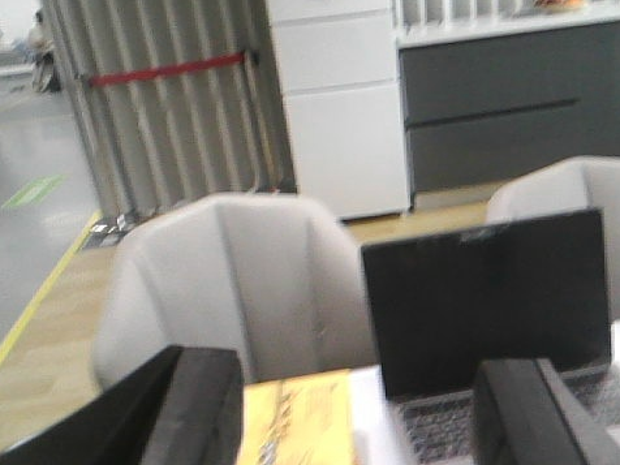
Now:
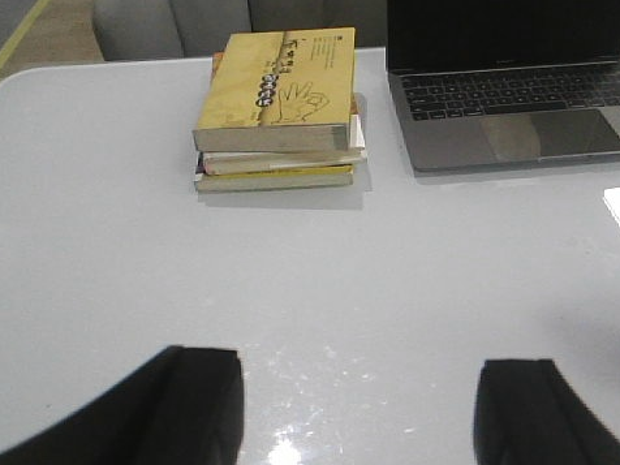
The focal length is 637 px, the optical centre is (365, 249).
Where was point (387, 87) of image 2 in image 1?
[387, 422]
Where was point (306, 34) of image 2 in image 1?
[300, 385]
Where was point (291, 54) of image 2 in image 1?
[286, 413]
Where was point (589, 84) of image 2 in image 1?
[587, 398]
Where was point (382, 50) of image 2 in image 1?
[376, 371]
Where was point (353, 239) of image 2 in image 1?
out of view
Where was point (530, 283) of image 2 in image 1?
out of view
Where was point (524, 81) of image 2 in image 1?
hidden
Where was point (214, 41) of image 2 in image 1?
hidden
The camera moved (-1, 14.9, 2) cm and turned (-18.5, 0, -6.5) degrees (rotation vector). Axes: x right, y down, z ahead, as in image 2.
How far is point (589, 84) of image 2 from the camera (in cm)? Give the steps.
Match in image 1: (587, 398)
Lens distortion: small
Corrected for the turn = (587, 398) rotated by (18.5, 0, 6.5) degrees = (575, 213)
Disparity in y = 213 - 84 = 129 px
Pixels from centre = 213 - 249 = -36 px
Depth = (focal length × move down - pixels from centre × move ahead) / disparity = (637 × 14.9 - (-36) × 2) / 129 = (9491.3 - (-72)) / 129 = 9563.3 / 129 = 74.1 cm
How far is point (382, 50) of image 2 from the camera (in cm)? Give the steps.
Match in image 1: (376, 371)
Lens distortion: small
Corrected for the turn = (376, 371) rotated by (18.5, 0, 6.5) degrees = (374, 164)
Disparity in y = 164 - 50 = 114 px
Pixels from centre = 164 - 249 = -85 px
Depth = (focal length × move down - pixels from centre × move ahead) / disparity = (637 × 14.9 - (-85) × 2) / 114 = (9491.3 - (-170)) / 114 = 9661.3 / 114 = 84.7 cm
